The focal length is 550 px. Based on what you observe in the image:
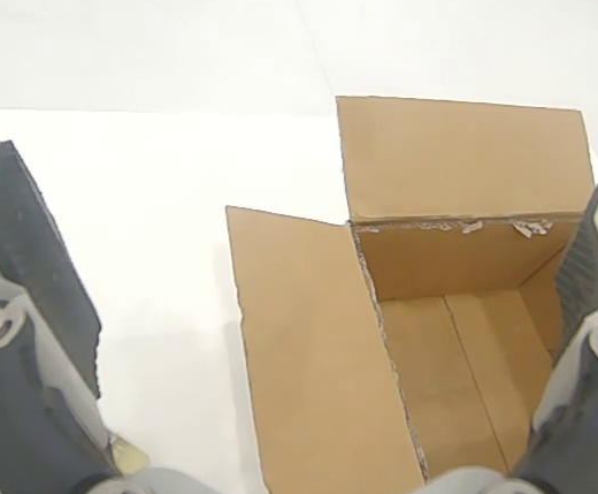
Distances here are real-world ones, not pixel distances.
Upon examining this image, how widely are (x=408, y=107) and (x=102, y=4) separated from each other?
1.48 meters

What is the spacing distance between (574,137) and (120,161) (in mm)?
519

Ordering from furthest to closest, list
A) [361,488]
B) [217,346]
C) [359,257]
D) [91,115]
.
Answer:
[91,115] > [217,346] > [359,257] > [361,488]

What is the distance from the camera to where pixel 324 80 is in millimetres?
1765

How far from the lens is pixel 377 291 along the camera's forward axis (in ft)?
1.95

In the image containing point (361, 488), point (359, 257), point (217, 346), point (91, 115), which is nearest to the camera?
point (361, 488)

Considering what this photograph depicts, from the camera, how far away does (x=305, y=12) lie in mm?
1925

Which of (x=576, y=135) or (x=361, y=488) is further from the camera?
(x=576, y=135)

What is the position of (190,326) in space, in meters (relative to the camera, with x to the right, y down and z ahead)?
(-0.108, 0.077, 0.570)

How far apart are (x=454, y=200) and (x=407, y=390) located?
20.4cm

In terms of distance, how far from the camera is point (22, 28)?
1.50 m

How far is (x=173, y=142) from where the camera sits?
2.228 feet

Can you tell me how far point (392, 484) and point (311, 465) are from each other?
0.205ft

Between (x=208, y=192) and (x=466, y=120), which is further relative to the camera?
(x=208, y=192)

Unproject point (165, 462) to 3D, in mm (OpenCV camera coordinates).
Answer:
(-113, 181, 502)

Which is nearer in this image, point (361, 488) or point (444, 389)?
point (361, 488)

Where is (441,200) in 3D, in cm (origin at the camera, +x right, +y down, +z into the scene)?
(13.1, -4.2, 50.3)

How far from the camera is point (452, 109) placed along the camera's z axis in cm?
52.5

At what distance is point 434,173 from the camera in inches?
19.90

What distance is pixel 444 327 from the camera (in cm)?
63.0

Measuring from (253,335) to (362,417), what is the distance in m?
0.09

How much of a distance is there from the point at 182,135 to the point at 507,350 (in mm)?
468

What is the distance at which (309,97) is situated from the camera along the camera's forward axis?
1.71 m
